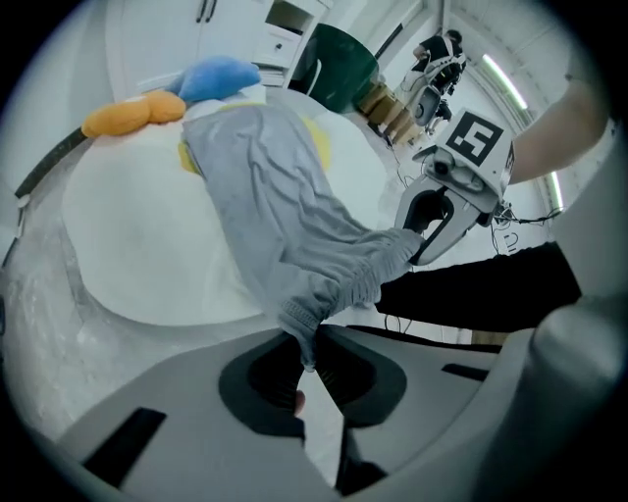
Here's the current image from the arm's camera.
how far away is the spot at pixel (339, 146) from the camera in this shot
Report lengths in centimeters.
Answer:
Around 35.5cm
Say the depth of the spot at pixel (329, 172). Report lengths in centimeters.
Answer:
Around 30.9cm
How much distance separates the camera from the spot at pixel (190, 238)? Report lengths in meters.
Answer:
Around 0.159m
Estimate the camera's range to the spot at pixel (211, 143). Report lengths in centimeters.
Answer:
Around 18.7cm
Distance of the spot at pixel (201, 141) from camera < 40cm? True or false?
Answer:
True
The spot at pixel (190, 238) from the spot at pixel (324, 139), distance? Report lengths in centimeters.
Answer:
Around 38.4cm
